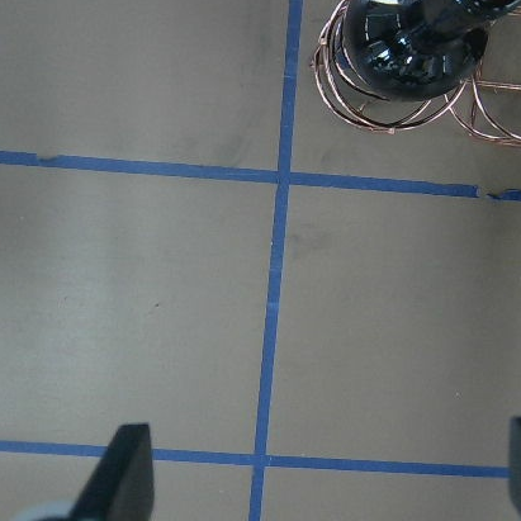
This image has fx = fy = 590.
How far apart are the jaw tips and the bottle at (x=420, y=17)? about 173 millimetres
